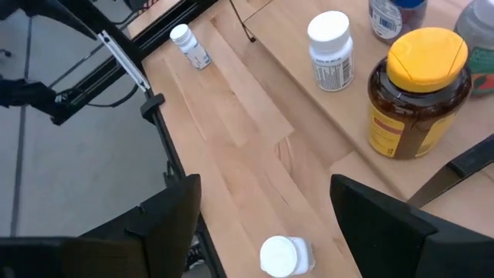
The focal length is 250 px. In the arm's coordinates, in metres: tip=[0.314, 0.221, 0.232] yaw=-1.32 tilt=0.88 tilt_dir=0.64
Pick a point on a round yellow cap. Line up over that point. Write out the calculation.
Round yellow cap: at (428, 54)
Going straight down, the gripper lands at: (335, 232)
Offset right in the picture ≈ 0.096 m
Offset up in the picture ≈ 0.101 m
Picture right, in the arm's axes = (cos(yaw), sin(yaw)) = (cos(-1.32), sin(-1.32)) = (0.248, -0.969)
Picture up, in the arm's axes = (-sin(yaw), cos(yaw)) = (0.969, 0.248)
Move = offset right × picture right + offset up × picture up = 0.096 × (0.248, -0.969) + 0.101 × (0.969, 0.248) = (0.122, -0.068) m
Goal = tip + move = (0.314, 0.221) + (0.122, -0.068) = (0.436, 0.153) m
Distance to move = √(0.122² + (-0.068)²) = 0.140 m
Lined up before moving (within 0.02 m)? 0.140 ≥ 0.02, so no
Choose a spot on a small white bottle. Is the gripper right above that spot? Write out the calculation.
Small white bottle: at (328, 29)
Going straight down, the gripper lands at: (335, 232)
Offset right in the picture ≈ 0.036 m (measured in the arm's xy plane; from this camera angle, the point appears left of the landing spot)
Offset up in the picture ≈ 0.196 m
Picture right, in the arm's axes = (cos(yaw), sin(yaw)) = (cos(-1.32), sin(-1.32)) = (0.248, -0.969)
Picture up, in the arm's axes = (-sin(yaw), cos(yaw)) = (0.969, 0.248)
Move = offset right × picture right + offset up × picture up = 0.036 × (0.248, -0.969) + 0.196 × (0.969, 0.248) = (0.199, 0.014) m
Goal = tip + move = (0.314, 0.221) + (0.199, 0.014) = (0.513, 0.235) m
Distance to move = √(0.199² + 0.014²) = 0.199 m
Lined up (within 0.02 m)? 0.199 ≥ 0.02, so no
